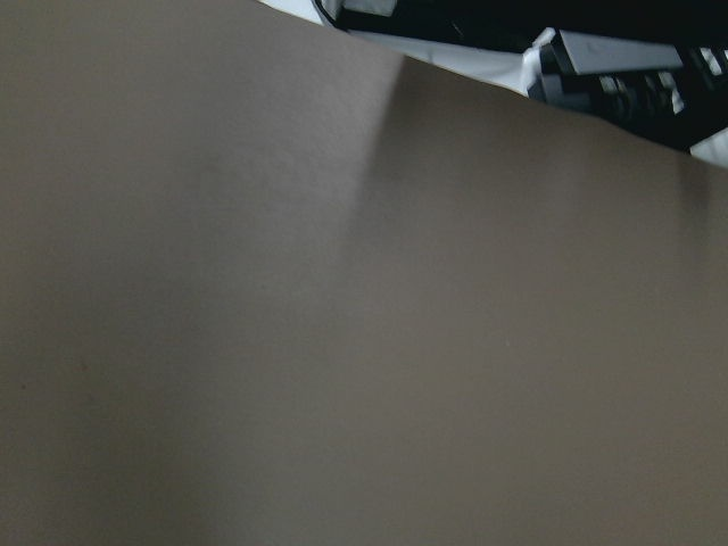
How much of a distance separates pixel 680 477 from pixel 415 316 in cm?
27.0

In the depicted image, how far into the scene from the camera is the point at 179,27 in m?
0.42

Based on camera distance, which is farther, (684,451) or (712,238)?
(712,238)

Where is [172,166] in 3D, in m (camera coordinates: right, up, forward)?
(-0.148, 0.080, 0.403)

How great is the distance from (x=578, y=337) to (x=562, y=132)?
18.9cm

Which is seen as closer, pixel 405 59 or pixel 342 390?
pixel 342 390

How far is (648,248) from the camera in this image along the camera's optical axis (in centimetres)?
48.5

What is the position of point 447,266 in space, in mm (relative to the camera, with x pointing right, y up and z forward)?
(68, 4, 437)

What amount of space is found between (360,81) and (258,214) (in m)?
0.15

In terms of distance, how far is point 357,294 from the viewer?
417 mm

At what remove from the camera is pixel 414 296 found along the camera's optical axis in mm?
426

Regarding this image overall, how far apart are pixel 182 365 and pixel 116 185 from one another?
0.468ft

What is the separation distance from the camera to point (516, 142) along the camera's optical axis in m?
0.47

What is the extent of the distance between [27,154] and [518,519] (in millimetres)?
461

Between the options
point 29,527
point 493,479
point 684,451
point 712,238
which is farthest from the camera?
point 712,238

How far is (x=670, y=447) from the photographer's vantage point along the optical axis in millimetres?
452

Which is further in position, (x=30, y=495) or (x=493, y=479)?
(x=493, y=479)

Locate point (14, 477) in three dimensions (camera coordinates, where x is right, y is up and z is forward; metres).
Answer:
(-0.230, -0.135, 0.343)

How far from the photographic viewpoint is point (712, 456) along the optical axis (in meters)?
0.46

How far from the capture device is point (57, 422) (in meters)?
0.35

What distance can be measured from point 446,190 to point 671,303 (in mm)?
233

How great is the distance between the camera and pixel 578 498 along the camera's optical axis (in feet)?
1.39

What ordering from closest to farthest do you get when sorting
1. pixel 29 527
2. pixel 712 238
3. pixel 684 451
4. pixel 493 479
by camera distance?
pixel 29 527 < pixel 493 479 < pixel 684 451 < pixel 712 238
